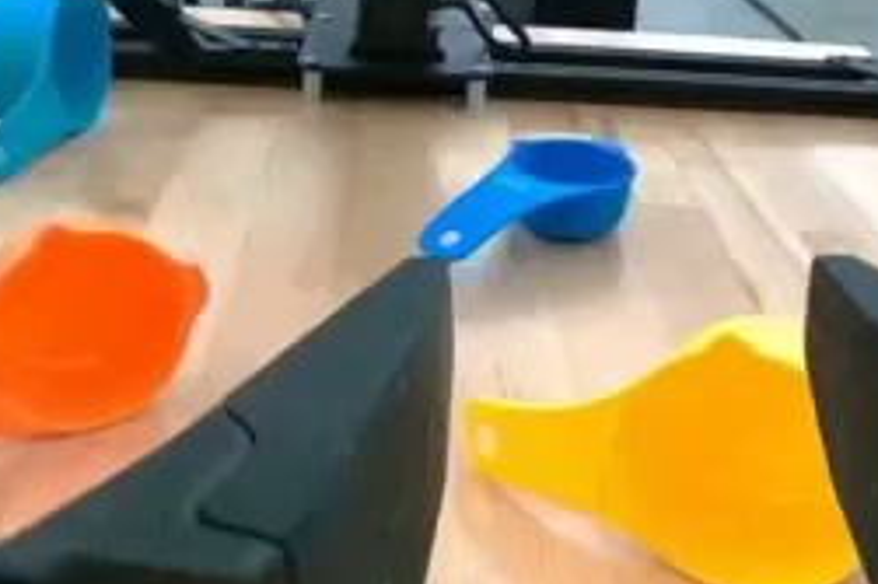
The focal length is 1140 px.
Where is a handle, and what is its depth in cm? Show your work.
Pixel: (508, 190)
Edges: (422, 243), (541, 178)
Size in pixels = sqrt((541 - 422)^2 + (243 - 178)^2) = 136 px
True size ≈ 6.7 cm
Distance = focal length * true size / size in pixels = 1140 * 6.7 / 136 = 56.2 cm
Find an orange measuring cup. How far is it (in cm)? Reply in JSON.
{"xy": [57, 354], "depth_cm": 39.2}
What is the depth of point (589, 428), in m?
0.36
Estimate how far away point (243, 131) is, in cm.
68.2
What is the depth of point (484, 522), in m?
0.38
